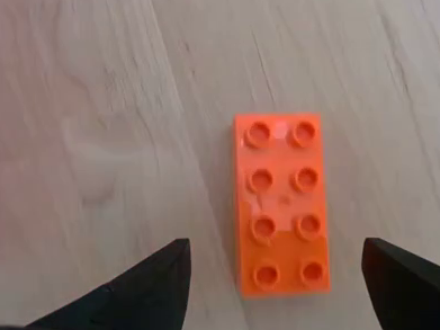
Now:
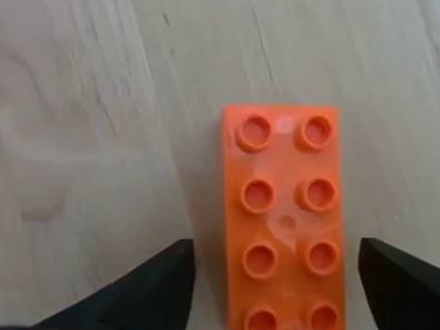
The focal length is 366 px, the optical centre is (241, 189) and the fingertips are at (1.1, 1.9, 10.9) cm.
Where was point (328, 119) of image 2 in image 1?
[312, 123]
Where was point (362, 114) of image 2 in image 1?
[341, 118]
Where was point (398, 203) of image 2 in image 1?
[371, 188]
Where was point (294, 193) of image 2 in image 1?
[288, 178]
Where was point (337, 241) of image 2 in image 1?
[321, 214]
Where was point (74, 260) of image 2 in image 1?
[122, 235]
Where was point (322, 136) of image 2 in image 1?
[309, 136]
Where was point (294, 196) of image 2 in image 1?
[288, 181]
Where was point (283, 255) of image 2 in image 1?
[281, 225]
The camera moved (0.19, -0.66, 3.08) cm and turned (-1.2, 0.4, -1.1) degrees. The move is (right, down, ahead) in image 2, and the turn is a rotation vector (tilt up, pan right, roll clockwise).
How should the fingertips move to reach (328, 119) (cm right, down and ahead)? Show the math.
Match in image 1: (312, 123)
Lens distortion: small
Without the rotation = (312, 123) rotated by (1.2, -0.4, 1.1) degrees = (311, 117)
Parallax in x = 311 − 328 = -17 px
Pixels from centre = 311 − 241 = 70 px
Depth = (focal length × move right − pixels from centre × move ahead) ÷ parallax = (366 × 0.19 − 70 × 3.08) ÷ (-17) = (69.54 − 215.6) ÷ (-17) = -146.06 ÷ (-17) = 8.6 cm
Right of the camera = (x − centre x) × depth ÷ focal length = (328 − 241) × 8.6 ÷ 366 = 2.0 cm
Down from the camera = (y − centre y) × depth ÷ focal length = (119 − 189) × 8.6 ÷ 366 = -1.6 cm
Offset = (right, down, depth) − fingertips = (2.0, -1.6, 8.6) − (1.1, 1.9, 10.9) = (0.9, -3.5, -2.3) cm
If I closed now, would that point be between the fingertips? no
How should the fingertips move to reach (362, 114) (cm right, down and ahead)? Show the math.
Match in image 1: (341, 118)
Lens distortion: small
Without the rotation = (341, 118) rotated by (1.2, -0.4, 1.1) degrees = (340, 112)
Parallax in x = 340 − 362 = -22 px
Pixels from centre = 340 − 241 = 99 px
Depth = (focal length × move right − pixels from centre × move ahead) ÷ parallax = (366 × 0.19 − 99 × 3.08) ÷ (-22) = (69.54 − 304.92) ÷ (-22) = -235.38 ÷ (-22) = 10.7 cm
Right of the camera = (x − centre x) × depth ÷ focal length = (362 − 241) × 10.7 ÷ 366 = 3.5 cm
Down from the camera = (y − centre y) × depth ÷ focal length = (114 − 189) × 10.7 ÷ 366 = -2.2 cm
Offset = (right, down, depth) − fingertips = (3.5, -2.2, 10.7) − (1.1, 1.9, 10.9) = (2.4, -4.1, -0.2) cm
If I closed now, would that point be between the fingertips? no
